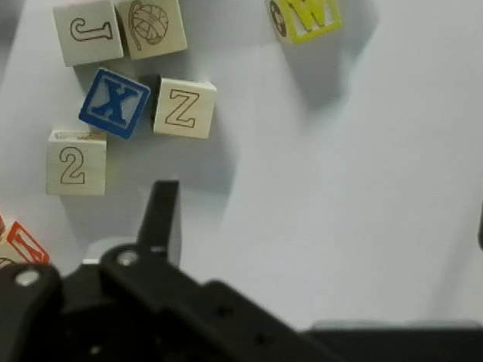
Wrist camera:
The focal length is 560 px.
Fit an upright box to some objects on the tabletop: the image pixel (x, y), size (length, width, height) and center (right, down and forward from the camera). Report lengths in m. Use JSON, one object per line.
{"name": "wooden letter block", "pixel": [77, 160], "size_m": [0.030, 0.029, 0.030], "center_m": [-0.089, -0.012, 0.307]}

